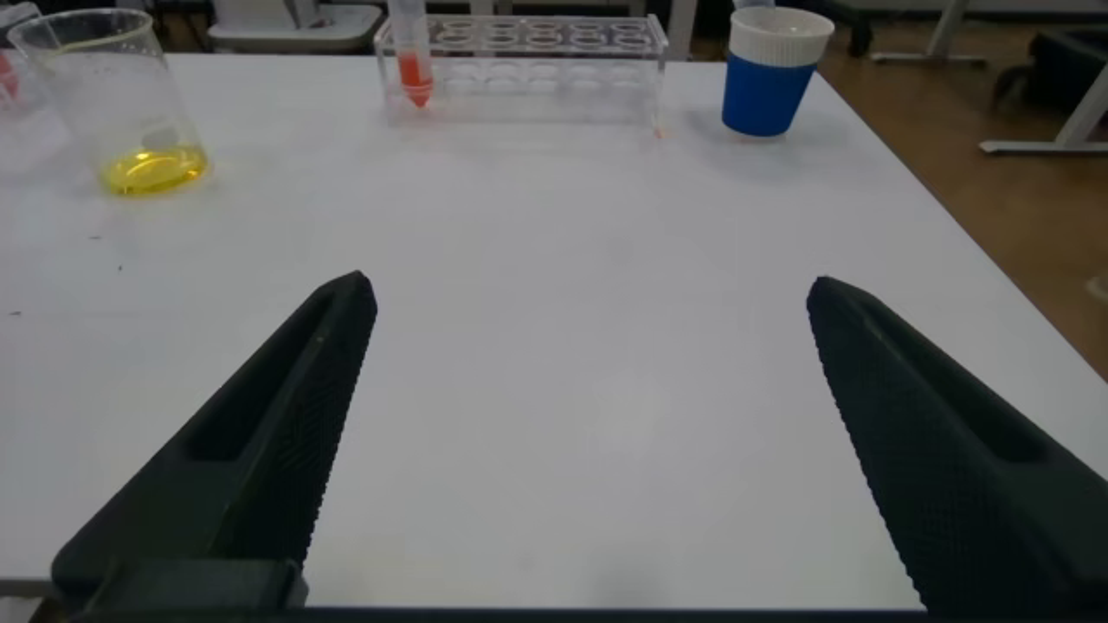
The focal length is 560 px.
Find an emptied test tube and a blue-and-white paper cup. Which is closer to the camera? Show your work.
Emptied test tube: pixel (412, 83), depth ≈ 48.0 cm
Blue-and-white paper cup: pixel (779, 35), depth ≈ 41.4 cm
Comparison: 41.4 < 48.0
Closer: blue-and-white paper cup
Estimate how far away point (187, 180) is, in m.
0.427
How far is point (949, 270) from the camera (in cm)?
35.9
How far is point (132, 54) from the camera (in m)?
0.359
